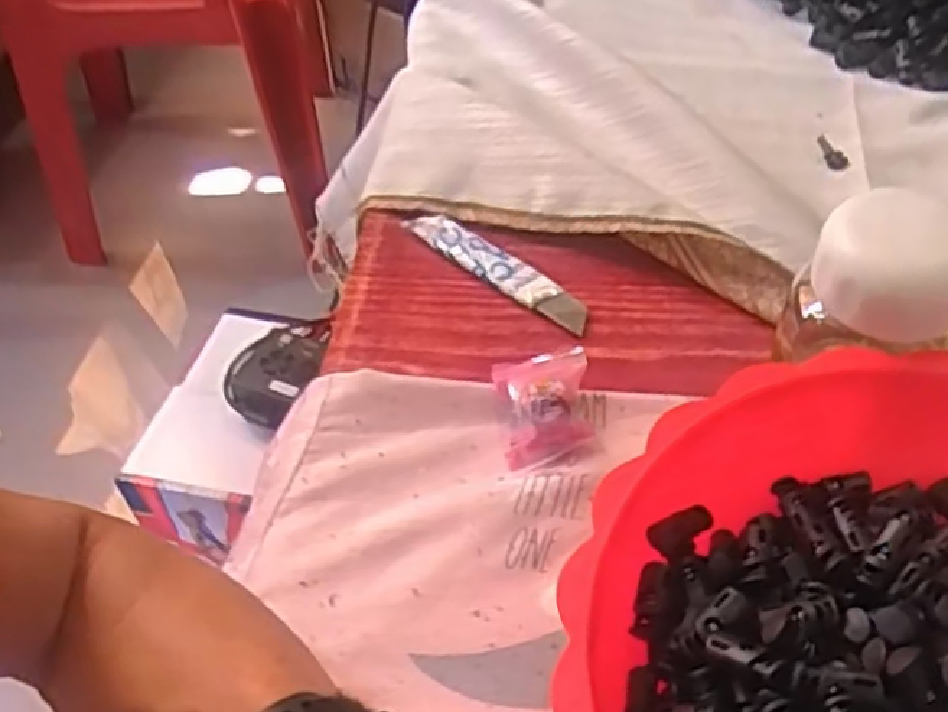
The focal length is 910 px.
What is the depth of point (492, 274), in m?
0.470
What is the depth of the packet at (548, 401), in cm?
40.9
